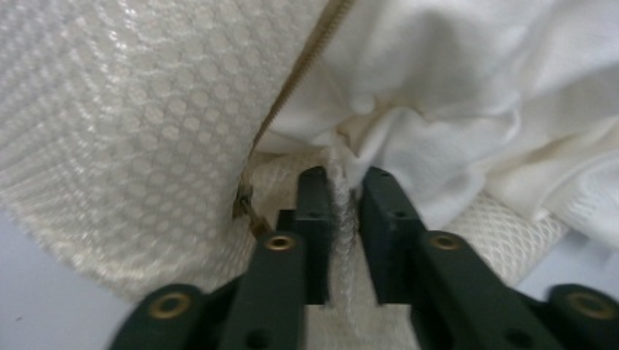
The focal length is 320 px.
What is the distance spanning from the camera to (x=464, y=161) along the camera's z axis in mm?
109

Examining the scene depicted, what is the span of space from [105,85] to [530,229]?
0.504 ft

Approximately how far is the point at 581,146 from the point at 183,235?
0.495 feet

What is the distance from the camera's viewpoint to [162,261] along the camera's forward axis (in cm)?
8.8

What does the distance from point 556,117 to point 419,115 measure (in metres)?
0.061

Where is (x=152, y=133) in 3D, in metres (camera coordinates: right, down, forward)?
(-0.034, -0.009, 0.069)

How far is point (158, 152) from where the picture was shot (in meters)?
0.071

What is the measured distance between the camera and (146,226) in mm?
80

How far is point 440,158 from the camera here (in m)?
0.108

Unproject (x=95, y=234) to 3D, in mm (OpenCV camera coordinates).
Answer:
(-52, 14, 77)

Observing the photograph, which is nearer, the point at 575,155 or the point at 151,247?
the point at 151,247

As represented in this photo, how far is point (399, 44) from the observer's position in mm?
90

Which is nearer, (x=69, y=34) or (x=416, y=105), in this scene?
(x=69, y=34)

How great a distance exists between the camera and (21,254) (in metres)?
0.140

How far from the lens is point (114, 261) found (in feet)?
0.266

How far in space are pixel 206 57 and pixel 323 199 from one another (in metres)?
0.044

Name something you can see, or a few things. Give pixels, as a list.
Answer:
- zipper [297, 80]

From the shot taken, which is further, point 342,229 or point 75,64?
point 342,229
